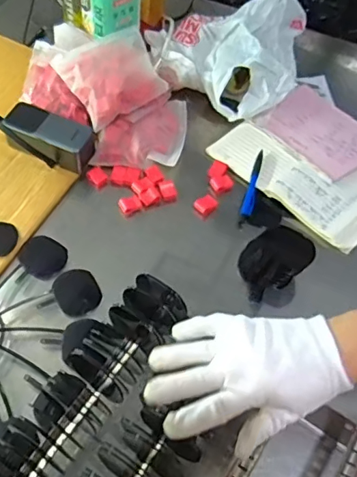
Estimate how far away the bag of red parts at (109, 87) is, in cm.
78.5
